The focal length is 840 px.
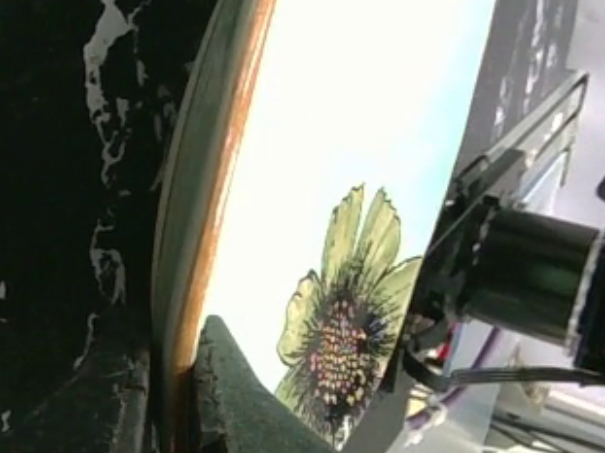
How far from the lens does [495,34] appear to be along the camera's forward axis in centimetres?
41.8

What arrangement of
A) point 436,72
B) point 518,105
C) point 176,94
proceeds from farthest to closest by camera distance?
point 518,105 > point 436,72 > point 176,94

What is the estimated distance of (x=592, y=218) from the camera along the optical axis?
0.72m

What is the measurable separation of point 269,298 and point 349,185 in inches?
1.74

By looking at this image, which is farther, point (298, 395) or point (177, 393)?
point (298, 395)

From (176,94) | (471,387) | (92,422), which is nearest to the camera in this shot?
(92,422)

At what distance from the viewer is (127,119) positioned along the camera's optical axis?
16.6cm

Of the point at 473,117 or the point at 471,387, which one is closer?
the point at 473,117

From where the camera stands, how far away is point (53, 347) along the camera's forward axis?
163mm

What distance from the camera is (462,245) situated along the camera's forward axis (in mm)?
431

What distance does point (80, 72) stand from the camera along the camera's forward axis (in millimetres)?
150

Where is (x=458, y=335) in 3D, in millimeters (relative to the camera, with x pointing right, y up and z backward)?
(84, -60, -482)

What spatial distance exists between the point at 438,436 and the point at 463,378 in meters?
0.07

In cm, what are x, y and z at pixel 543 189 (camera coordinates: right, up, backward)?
(17.4, 2.7, -64.7)

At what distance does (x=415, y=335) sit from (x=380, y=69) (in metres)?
0.22

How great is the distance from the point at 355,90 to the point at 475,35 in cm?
7.2

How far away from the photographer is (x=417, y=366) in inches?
16.76

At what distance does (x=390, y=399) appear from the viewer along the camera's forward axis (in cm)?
41.5

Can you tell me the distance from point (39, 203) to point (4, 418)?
4.2 centimetres

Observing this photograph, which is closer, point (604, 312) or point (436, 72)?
point (436, 72)

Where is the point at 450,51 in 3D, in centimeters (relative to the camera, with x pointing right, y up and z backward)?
(4.2, 5.1, -25.5)

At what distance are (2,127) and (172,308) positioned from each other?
4.8 cm

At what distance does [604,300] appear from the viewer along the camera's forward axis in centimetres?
40.8
